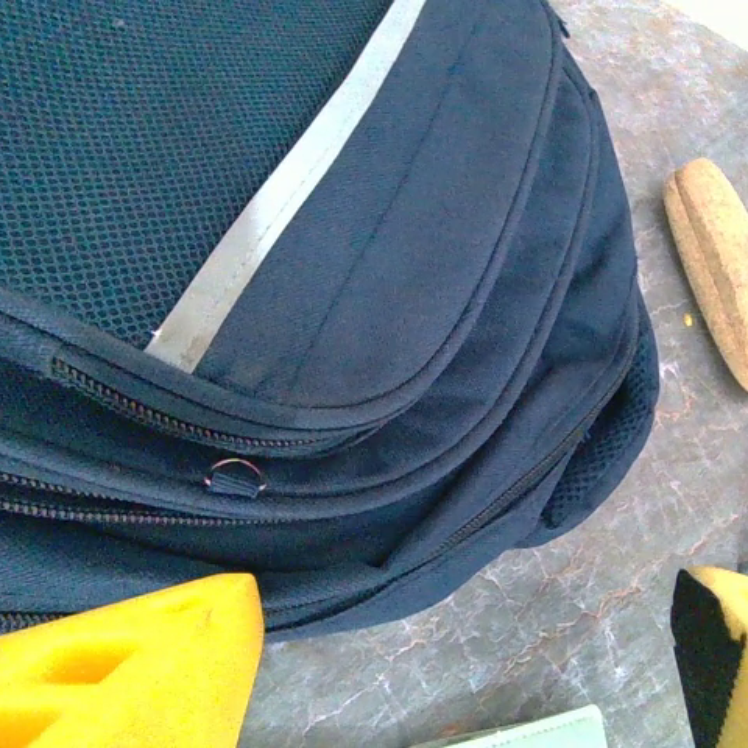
> Which vertical direction, in this photo, should the gripper move to put distance between itself and the large navy-blue fabric backpack at (310,331)?
down
> Which horizontal side of the large navy-blue fabric backpack at (310,331) does the robot's hand occupy in the photo?
right
> Would a 1 inch forward shift leave the gripper's fingertips short of the large navy-blue fabric backpack at (310,331)?
Yes
> Need to move the gripper toward the zipper at (106,396) — which way sideways should it go?
left
> what vertical direction in the picture gets the gripper away from the zipper at (106,396), down or up?
down
> Does forward motion of 0.49 inches put the gripper's fingertips on the near side of the point level with the zipper at (106,396)?
Yes
